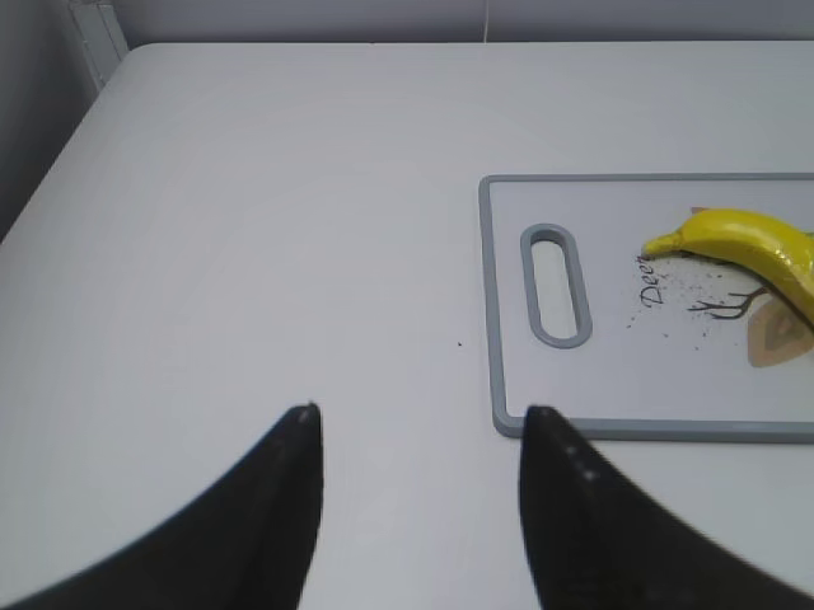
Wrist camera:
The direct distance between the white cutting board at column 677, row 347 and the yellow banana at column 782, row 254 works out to 3.6 inches.
